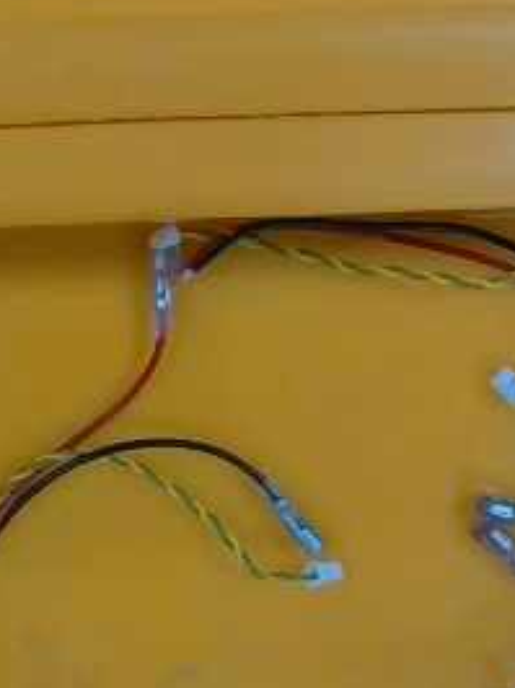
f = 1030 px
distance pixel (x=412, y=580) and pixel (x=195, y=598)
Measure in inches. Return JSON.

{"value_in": 2.1}

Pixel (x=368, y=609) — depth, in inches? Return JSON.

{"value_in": 9.9}

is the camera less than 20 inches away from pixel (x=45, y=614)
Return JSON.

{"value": true}

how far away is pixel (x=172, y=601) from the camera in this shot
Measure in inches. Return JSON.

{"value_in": 9.6}

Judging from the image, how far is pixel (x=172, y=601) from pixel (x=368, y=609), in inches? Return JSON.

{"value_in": 1.9}

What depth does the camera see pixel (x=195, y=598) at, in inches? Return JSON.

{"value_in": 9.6}

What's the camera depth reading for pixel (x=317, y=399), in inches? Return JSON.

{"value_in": 9.5}

